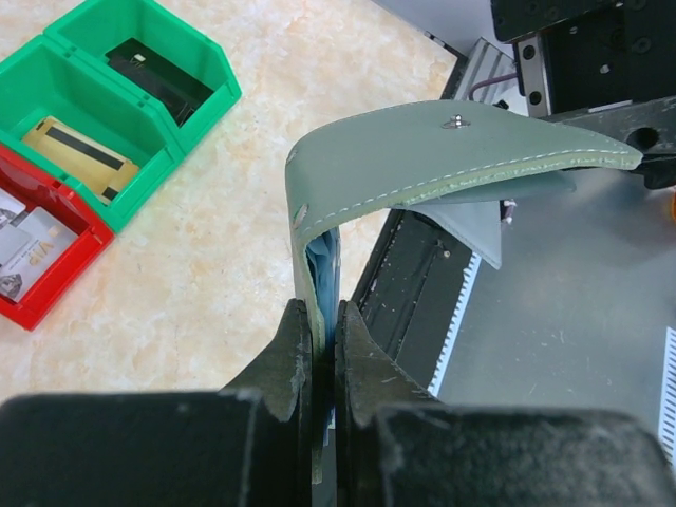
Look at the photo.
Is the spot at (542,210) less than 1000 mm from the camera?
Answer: Yes
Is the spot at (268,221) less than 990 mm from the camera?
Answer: Yes
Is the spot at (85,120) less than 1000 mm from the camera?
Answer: Yes
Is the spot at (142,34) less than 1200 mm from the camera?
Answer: Yes
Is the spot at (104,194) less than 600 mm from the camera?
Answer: Yes
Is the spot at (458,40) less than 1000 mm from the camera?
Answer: Yes
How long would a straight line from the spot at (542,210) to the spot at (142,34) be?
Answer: Approximately 625 mm
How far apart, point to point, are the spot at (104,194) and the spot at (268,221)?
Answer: Approximately 186 mm
